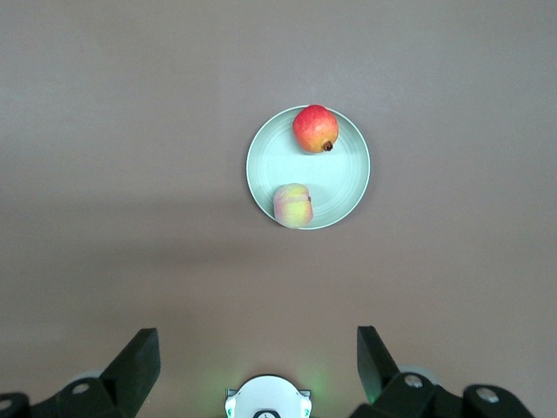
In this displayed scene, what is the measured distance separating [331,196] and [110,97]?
440mm

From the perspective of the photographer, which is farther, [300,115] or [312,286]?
[312,286]

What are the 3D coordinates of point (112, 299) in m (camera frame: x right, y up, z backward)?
(-0.344, -0.182, -0.685)

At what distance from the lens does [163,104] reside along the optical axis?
60.6cm

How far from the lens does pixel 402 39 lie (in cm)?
58.3

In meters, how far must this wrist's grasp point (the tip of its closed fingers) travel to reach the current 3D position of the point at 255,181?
0.47

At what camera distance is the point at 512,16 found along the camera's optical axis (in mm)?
575

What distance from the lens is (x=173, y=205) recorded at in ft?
2.11

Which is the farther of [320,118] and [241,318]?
[241,318]

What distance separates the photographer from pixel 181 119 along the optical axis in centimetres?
61.2

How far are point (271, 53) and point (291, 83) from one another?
0.06 metres

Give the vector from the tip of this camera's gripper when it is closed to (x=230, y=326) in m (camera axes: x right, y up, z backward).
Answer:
(-0.094, -0.180, -0.533)

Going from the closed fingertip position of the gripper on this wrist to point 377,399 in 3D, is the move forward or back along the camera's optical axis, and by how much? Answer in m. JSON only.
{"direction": "back", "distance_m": 0.069}

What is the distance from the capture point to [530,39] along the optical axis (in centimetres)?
58.2

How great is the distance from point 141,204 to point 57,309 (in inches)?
11.62

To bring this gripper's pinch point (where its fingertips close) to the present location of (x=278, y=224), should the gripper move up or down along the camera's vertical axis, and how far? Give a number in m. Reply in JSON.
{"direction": "up", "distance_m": 0.033}

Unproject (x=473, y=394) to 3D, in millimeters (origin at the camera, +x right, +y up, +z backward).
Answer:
(55, -53, -96)

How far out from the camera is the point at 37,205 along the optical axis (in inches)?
25.32

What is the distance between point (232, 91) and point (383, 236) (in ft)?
1.29

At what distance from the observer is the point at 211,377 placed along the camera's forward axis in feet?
2.37

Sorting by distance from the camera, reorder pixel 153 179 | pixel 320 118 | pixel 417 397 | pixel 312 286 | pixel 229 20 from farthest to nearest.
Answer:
pixel 312 286
pixel 153 179
pixel 229 20
pixel 320 118
pixel 417 397

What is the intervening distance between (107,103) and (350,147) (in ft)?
1.47

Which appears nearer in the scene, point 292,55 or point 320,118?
point 320,118

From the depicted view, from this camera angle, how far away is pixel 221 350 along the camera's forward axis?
0.71 m

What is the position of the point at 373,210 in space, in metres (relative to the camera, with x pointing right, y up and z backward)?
(0.178, 0.000, -0.646)

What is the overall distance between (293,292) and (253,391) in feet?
0.75

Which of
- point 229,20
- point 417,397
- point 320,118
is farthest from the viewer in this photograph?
point 229,20
